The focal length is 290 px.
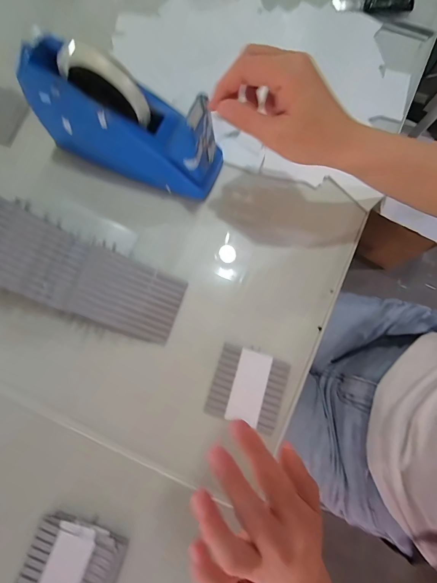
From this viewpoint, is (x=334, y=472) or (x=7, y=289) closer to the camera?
(x=7, y=289)

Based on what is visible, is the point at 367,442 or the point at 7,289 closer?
the point at 7,289

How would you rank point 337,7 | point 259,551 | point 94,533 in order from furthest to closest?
1. point 337,7
2. point 94,533
3. point 259,551

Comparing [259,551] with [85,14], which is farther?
[85,14]

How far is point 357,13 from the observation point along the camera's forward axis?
1.348ft

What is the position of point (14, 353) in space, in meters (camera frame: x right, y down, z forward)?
(-0.238, 0.073, 0.333)

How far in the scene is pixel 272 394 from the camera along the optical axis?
1.025 ft

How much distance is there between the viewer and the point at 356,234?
0.351 m

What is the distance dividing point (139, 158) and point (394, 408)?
0.414 metres

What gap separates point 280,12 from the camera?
1.346 feet

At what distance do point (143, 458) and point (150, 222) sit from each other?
10.56 inches

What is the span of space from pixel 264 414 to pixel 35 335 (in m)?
0.286

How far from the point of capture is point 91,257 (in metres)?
0.320

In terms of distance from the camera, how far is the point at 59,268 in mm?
309

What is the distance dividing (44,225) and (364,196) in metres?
0.376

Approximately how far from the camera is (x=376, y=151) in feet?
0.832

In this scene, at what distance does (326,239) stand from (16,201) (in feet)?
1.161

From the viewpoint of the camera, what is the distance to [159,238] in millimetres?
349

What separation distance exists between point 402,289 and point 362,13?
3.295 ft

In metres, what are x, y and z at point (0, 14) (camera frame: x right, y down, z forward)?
(-0.385, -0.488, 0.504)

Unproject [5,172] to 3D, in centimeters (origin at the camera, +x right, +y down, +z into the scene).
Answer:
(-28.1, -15.6, 37.7)

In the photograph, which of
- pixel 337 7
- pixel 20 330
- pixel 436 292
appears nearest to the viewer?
pixel 20 330

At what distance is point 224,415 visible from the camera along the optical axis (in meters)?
0.307
